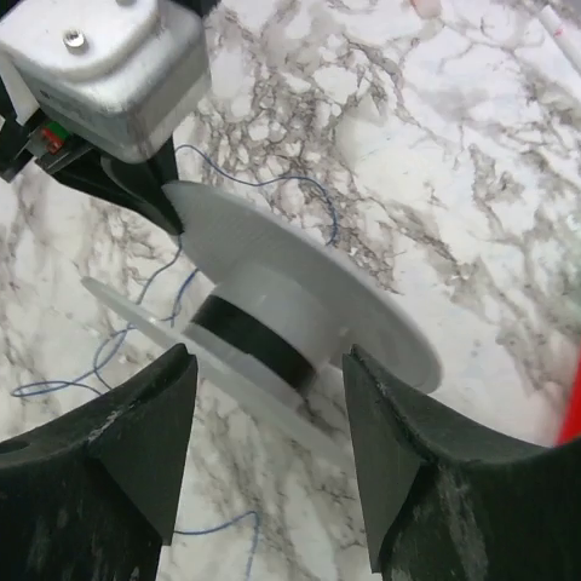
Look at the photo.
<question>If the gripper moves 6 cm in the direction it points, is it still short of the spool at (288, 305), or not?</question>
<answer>Yes.</answer>
